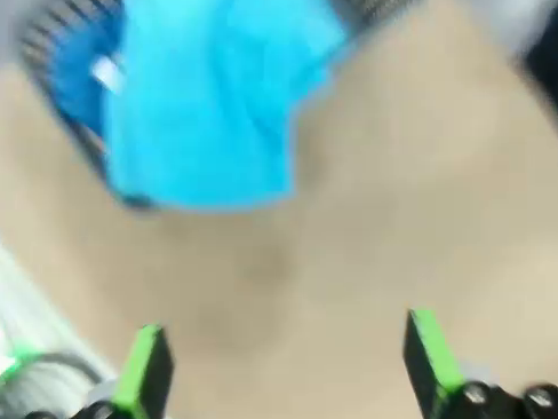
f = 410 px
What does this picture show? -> A blurry view past two gripper fingers shows a bright turquoise cloth draped over the edge of a dark basket on a tan surface.
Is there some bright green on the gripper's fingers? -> Yes, the gripper's fingers have bright green on them.
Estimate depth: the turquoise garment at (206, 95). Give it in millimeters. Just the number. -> 256
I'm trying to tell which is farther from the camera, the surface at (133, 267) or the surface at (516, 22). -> surface at (516, 22)
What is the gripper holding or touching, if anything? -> Nothing
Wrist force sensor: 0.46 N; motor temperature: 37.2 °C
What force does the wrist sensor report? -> The wrist sensor reports a force of 0.46 N.
